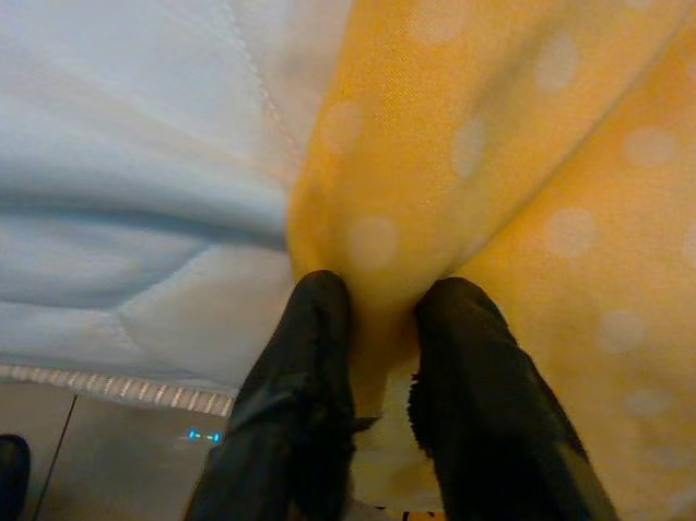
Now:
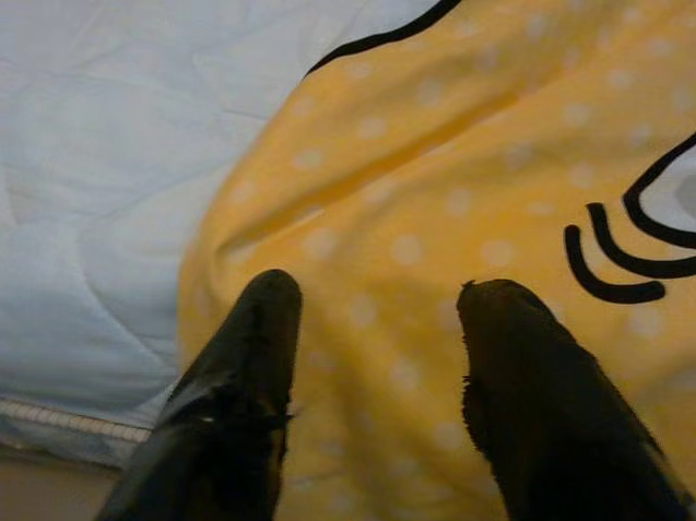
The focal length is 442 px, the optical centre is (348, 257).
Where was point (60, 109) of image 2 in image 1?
out of view
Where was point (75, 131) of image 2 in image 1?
out of view
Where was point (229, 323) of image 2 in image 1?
on the gripper
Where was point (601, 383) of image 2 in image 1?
on the gripper
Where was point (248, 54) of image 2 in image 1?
out of view
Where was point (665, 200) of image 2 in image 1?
out of view
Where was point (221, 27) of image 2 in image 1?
out of view
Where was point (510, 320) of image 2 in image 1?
on the gripper
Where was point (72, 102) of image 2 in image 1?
out of view
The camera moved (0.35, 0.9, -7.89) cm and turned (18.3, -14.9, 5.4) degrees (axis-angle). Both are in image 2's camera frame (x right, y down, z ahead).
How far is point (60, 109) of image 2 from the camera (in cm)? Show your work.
Same point in image 1: out of view, so can't triangulate
Depth by eye ≈ 23.5 cm
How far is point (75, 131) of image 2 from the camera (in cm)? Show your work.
Same point in image 1: out of view, so can't triangulate
Depth by eye ≈ 22.5 cm
